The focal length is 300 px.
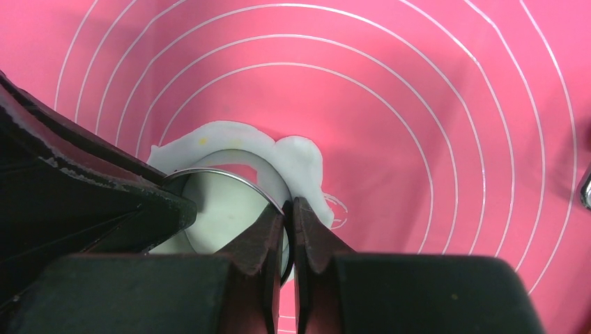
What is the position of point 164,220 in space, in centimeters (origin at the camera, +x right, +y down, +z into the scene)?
(-5.5, 2.3, 12.8)

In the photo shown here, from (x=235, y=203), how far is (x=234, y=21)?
3.40 inches

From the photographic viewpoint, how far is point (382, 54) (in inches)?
4.93

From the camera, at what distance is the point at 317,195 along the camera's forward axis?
0.152 metres

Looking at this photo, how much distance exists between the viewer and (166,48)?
13.7 centimetres

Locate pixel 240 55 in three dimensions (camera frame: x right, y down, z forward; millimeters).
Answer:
(-24, -49, 134)

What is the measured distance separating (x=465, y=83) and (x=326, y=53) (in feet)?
0.194

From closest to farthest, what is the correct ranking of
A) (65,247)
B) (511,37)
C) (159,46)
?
(65,247)
(511,37)
(159,46)

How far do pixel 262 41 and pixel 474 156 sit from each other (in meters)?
0.106

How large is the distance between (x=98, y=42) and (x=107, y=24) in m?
0.010

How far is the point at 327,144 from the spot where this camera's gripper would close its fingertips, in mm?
35

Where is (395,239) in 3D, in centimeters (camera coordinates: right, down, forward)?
(5.2, 3.7, 15.4)

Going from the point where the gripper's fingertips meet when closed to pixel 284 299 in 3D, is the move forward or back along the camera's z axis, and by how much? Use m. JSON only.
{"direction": "forward", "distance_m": 0.029}

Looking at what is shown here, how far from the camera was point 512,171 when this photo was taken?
0.134 metres

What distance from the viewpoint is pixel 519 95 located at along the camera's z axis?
0.123 m

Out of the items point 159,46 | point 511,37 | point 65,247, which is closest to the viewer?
point 65,247

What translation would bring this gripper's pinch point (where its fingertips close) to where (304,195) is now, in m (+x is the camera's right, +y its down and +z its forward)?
(0.009, -0.003, 0.003)

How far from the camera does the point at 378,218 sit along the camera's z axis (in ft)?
0.497

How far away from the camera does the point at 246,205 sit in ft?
0.513

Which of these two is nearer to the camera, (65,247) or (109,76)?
(65,247)

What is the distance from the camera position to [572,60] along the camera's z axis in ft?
0.380

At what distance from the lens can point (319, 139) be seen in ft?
0.465

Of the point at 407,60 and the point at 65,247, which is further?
the point at 407,60

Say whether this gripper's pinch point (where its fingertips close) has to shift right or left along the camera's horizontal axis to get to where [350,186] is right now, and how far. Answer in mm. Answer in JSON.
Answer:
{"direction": "right", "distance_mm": 31}

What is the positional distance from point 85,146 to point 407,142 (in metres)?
0.128

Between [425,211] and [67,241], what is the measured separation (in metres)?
0.146
